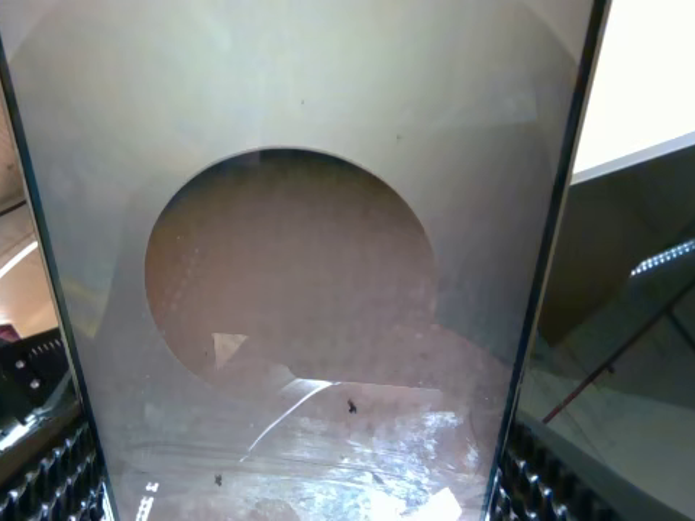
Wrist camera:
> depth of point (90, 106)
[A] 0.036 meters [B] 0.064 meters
B
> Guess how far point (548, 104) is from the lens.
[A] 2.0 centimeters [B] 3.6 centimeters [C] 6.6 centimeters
C
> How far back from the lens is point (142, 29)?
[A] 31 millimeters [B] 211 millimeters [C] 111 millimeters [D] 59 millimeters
D
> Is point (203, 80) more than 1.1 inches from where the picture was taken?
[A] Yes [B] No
A
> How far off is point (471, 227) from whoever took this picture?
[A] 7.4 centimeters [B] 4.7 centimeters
A
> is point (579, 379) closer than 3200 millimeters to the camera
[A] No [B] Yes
B
